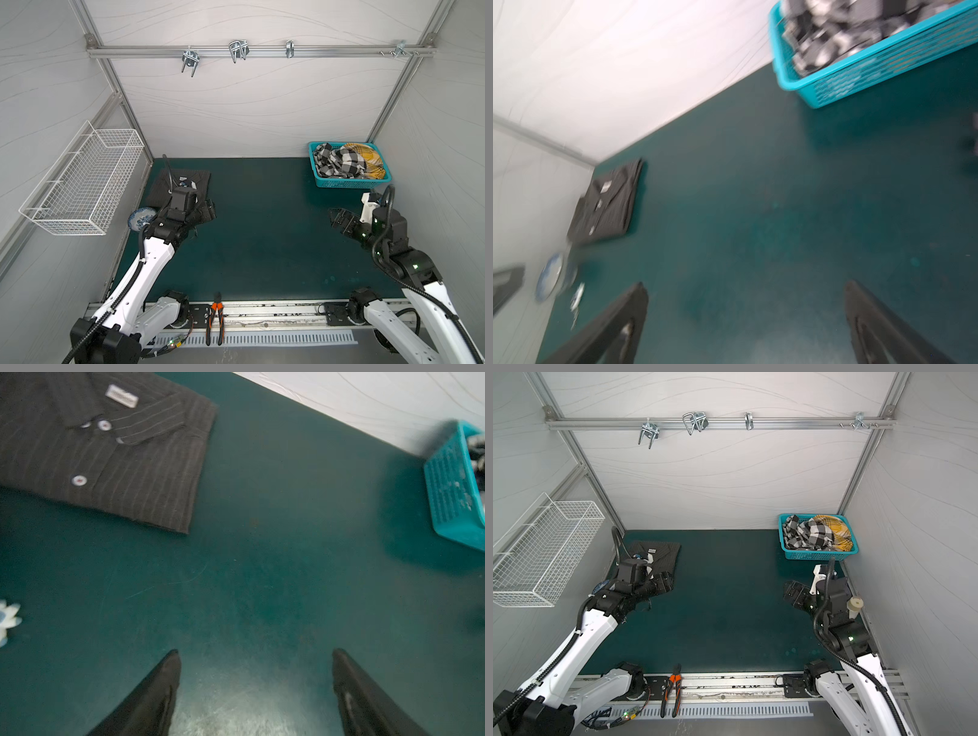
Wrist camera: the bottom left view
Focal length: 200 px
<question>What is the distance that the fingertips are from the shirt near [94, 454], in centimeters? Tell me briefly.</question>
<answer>Something like 30.0 cm.</answer>
